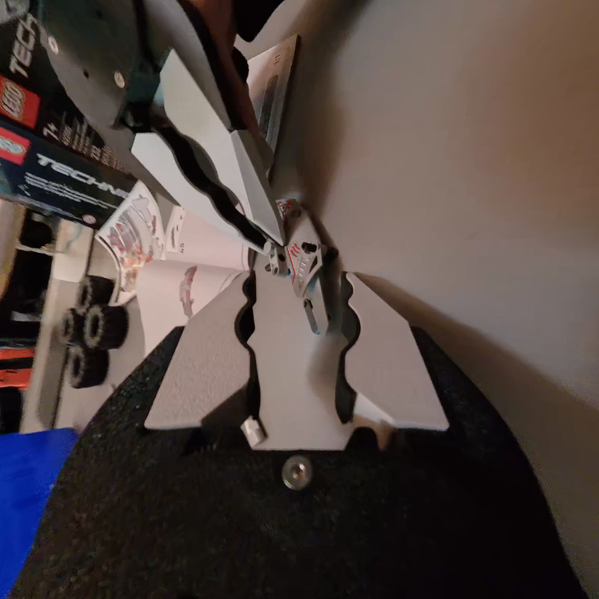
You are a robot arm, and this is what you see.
The depth of the grey model at <303, 259> is 153 millimeters.
From the lens, the surface at <317, 206> is about 175 millimeters away.
Compared with the surface at <111, 68>, the surface at <51, 180> is farther from the lens by 139 millimeters.
The depth of the surface at <335, 2> is 188 millimeters.
The camera sees the surface at <219, 43> at a depth of 132 millimeters.
From the lens, the surface at <104, 337> is about 287 millimeters away.
The distance from the surface at <104, 337> to the grey model at <303, 259> is 270 millimeters.
The surface at <434, 428> sits 62 millimeters from the camera.
